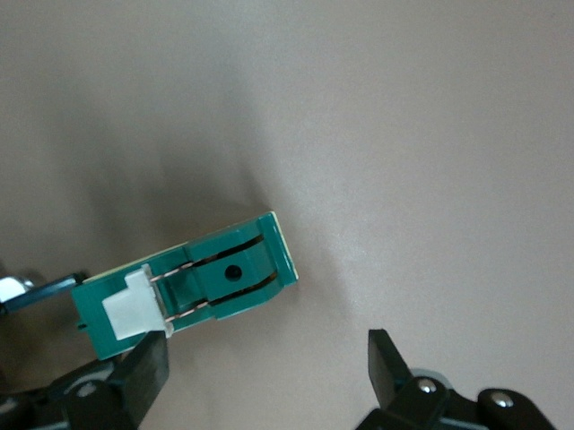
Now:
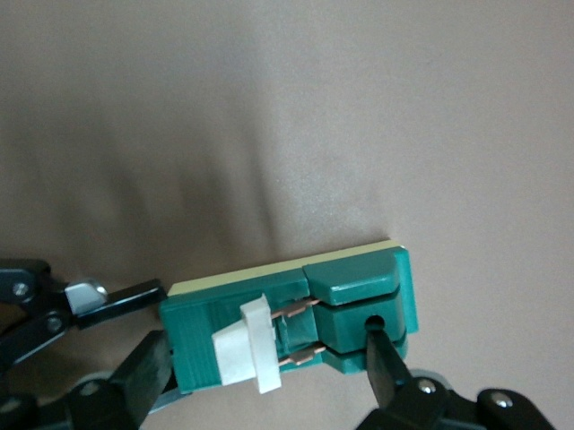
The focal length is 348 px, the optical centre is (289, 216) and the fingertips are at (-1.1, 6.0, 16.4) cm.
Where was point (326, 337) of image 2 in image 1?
[202, 292]
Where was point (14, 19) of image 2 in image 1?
out of view
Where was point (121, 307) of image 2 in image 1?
[42, 294]
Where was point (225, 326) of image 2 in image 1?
[114, 293]
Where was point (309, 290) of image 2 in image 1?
[186, 256]
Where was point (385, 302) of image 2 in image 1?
[240, 252]
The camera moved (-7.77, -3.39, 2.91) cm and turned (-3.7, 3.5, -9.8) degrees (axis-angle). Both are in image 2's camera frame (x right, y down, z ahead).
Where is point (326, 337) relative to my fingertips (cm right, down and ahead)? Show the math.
Match in image 1: (202, 292)
Lens distortion: small
With the camera's turn undone = (202, 292) rotated by (3.7, -3.5, 9.8) degrees = (170, 252)
Parallax in x = 170 - 326 = -156 px
Pixels from centre = 170 - 289 = -119 px
Depth = (focal length * move right - pixels from centre * move ahead) / parallax = (348 * (-7.77) - (-119) * 2.91) / (-156) = (-2703.96 - (-346.29)) / (-156) = -2357.67 / (-156) = 15.1 cm
Right of the camera = (x - centre x) * depth / focal length = (326 - 289) * 15.1 / 348 = 1.6 cm
Down from the camera = (y - centre y) * depth / focal length = (337 - 216) * 15.1 / 348 = 5.3 cm
Offset = (right, down, depth) - fingertips = (1.6, 5.3, 15.1) - (-1.1, 6.0, 16.4) = (2.7, -0.7, -1.3) cm
Between the fingers? maybe
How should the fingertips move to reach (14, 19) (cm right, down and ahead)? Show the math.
Match in image 1: out of view, so can't triangulate
Depth by eye: about 16.1 cm
Right of the camera = (x - centre x) * depth / focal length = (14 - 289) * 16.1 / 348 = -12.7 cm
Down from the camera = (y - centre y) * depth / focal length = (19 - 216) * 16.1 / 348 = -9.1 cm
Offset = (right, down, depth) - fingertips = (-12.7, -9.1, 16.1) - (-1.1, 6.0, 16.4) = (-11.6, -15.1, -0.3) cm
Between the fingers? no
